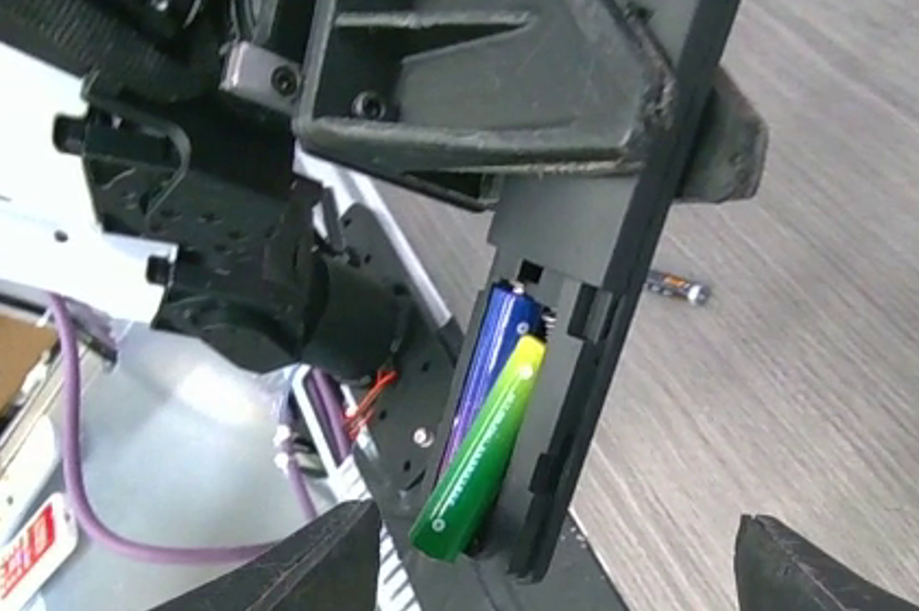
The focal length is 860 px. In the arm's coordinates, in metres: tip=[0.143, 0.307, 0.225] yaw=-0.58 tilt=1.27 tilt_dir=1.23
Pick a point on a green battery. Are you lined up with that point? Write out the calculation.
Green battery: pixel (463, 498)
Going straight down, the gripper lands at: (554, 525)
Error right in the image ≈ -0.014 m
Error up in the image ≈ 0.004 m
Image right, in the arm's axes = (cos(yaw), sin(yaw)) = (cos(-0.58), sin(-0.58)) = (0.836, -0.548)
Image up, in the arm's axes = (-sin(yaw), cos(yaw)) = (0.548, 0.836)
Move = error right × image right + error up × image up = -0.014 × (0.836, -0.548) + 0.004 × (0.548, 0.836) = (-0.010, 0.011) m
Goal = tip + move = (0.143, 0.307) + (-0.010, 0.011) = (0.133, 0.318) m
Length of the move = √((-0.010)² + 0.011²) = 0.015 m
Lined up (within 0.02 m)? 0.015 < 0.02, so yes
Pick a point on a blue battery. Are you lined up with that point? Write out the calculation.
Blue battery: pixel (511, 315)
Going straight down, the gripper lands at: (554, 525)
Error right in the image ≈ -0.002 m
Error up in the image ≈ 0.037 m
Image right, in the arm's axes = (cos(yaw), sin(yaw)) = (cos(-0.58), sin(-0.58)) = (0.836, -0.548)
Image up, in the arm's axes = (-sin(yaw), cos(yaw)) = (0.548, 0.836)
Move = error right × image right + error up × image up = -0.002 × (0.836, -0.548) + 0.037 × (0.548, 0.836) = (0.019, 0.032) m
Goal = tip + move = (0.143, 0.307) + (0.019, 0.032) = (0.162, 0.339) m
Length of the move = √(0.019² + 0.032²) = 0.037 m
Lined up (within 0.02 m)? 0.037 ≥ 0.02, so no
